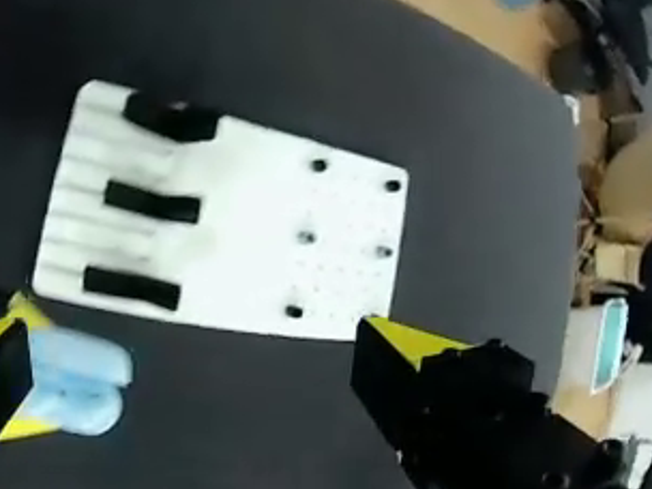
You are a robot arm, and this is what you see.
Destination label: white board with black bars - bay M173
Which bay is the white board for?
The white board goes to bay M173.
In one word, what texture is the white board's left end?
Ridged
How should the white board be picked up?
Grip it gently by its edges.
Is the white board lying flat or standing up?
The white board is lying flat.
Of the two, the point @ (73, 389) and the point at (586, 271), which is closest to the camera?
The point @ (73, 389)
Looking at this photo, what's the depth of the point at (204, 427)? No need to be exact.
338 mm
